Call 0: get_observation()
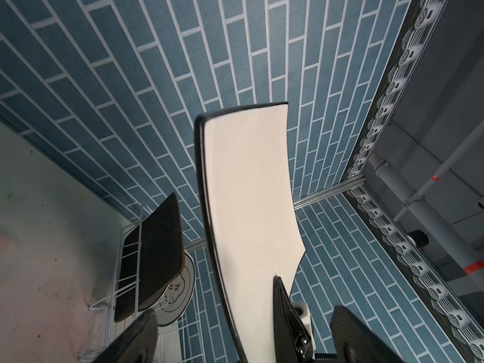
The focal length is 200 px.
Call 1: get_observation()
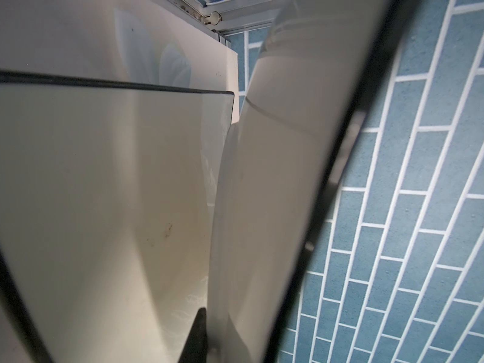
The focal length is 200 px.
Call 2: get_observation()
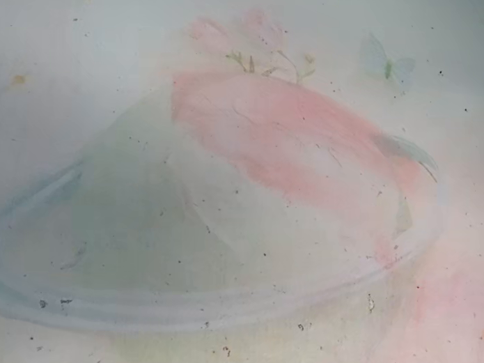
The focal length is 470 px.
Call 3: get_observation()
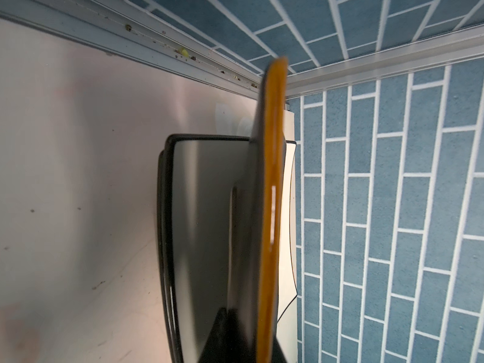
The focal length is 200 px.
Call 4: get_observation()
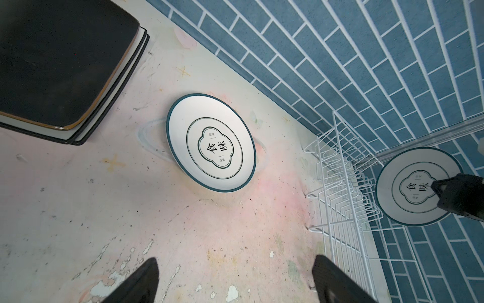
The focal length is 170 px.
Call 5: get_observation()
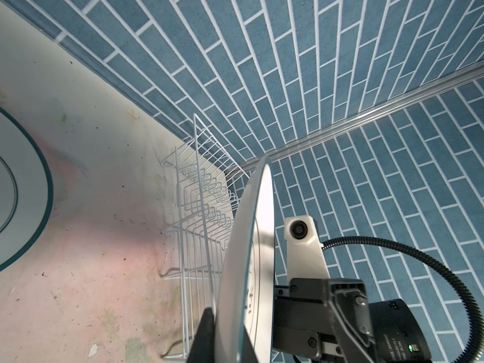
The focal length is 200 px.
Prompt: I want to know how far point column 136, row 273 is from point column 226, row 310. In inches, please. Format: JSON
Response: {"estimate_in": 11.6}

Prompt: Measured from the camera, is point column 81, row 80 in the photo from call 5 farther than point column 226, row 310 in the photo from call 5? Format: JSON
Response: {"estimate": true}

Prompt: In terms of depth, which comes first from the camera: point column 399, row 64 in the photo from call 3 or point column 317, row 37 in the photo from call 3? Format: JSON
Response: {"estimate": "point column 317, row 37 in the photo from call 3"}

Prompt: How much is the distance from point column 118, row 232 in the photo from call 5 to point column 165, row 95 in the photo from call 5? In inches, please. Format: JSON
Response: {"estimate_in": 12.4}

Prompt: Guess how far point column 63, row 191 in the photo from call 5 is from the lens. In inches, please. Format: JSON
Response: {"estimate_in": 9.2}

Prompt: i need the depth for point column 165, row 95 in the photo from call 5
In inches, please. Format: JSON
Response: {"estimate_in": 18.4}

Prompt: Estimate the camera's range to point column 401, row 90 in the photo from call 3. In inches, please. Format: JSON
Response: {"estimate_in": 13.2}

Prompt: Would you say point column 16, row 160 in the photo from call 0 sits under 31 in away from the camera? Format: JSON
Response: {"estimate": true}

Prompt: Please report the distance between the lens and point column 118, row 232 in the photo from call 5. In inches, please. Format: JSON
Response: {"estimate_in": 11.3}

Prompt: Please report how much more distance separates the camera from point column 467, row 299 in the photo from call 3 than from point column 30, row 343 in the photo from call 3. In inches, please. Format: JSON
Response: {"estimate_in": 9.7}

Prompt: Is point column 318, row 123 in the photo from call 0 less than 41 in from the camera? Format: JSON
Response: {"estimate": true}

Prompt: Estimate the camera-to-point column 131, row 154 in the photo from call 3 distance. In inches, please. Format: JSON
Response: {"estimate_in": 4.7}

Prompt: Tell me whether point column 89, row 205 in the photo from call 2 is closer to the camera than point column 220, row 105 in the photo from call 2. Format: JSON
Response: {"estimate": true}

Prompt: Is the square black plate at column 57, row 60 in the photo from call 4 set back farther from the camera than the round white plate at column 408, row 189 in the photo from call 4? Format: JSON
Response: {"estimate": false}

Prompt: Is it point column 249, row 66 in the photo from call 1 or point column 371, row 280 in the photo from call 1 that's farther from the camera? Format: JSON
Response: {"estimate": "point column 371, row 280 in the photo from call 1"}

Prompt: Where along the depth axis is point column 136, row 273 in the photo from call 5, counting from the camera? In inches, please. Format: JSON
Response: {"estimate_in": 11.5}

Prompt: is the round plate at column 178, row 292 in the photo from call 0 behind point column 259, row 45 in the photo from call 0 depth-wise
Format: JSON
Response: {"estimate": true}

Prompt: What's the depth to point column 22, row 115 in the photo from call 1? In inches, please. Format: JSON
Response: {"estimate_in": 2.7}

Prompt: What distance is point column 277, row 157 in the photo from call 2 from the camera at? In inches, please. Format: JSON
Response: {"estimate_in": 11.3}

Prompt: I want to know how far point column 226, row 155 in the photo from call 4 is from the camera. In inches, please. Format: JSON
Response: {"estimate_in": 13.0}

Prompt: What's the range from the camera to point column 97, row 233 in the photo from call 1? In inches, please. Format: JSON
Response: {"estimate_in": 3.8}

